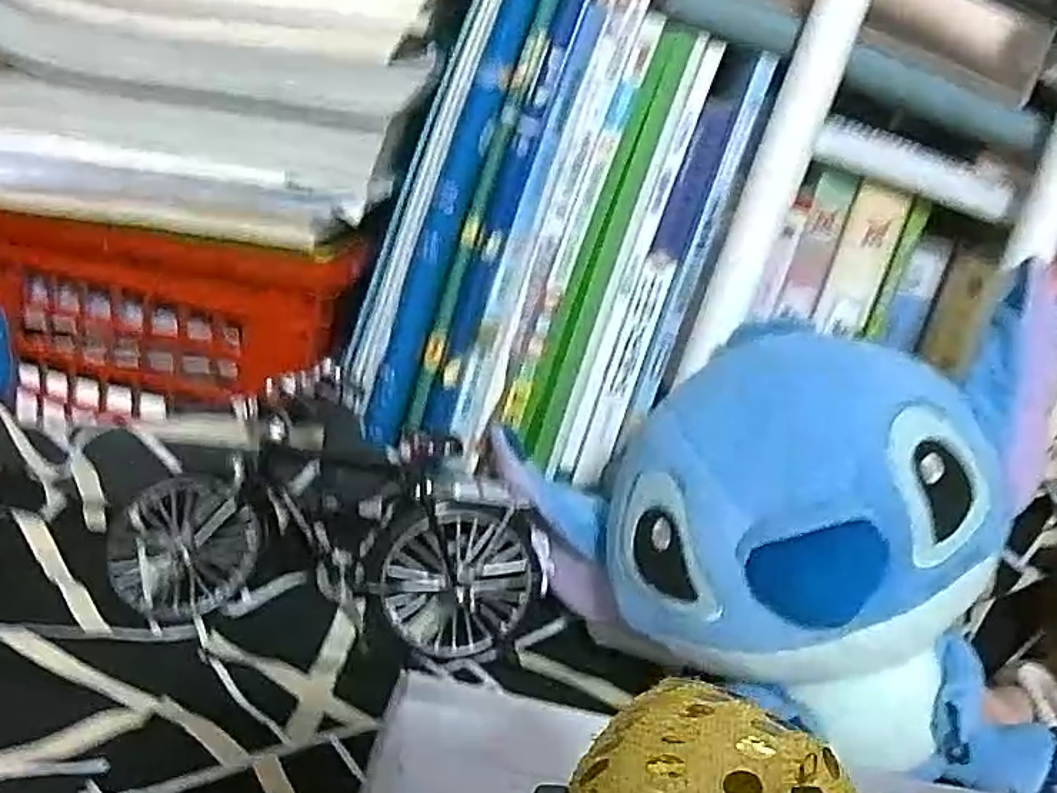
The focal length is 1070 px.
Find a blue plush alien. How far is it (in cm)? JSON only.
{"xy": [807, 543], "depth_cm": 34.1}
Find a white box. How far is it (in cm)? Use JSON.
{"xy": [464, 772], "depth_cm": 35.7}
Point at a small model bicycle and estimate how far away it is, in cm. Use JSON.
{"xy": [322, 543], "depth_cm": 40.2}
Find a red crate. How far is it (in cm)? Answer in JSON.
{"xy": [122, 300], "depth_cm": 37.4}
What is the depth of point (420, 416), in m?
0.435
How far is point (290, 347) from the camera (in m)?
0.385
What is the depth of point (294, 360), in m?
0.388
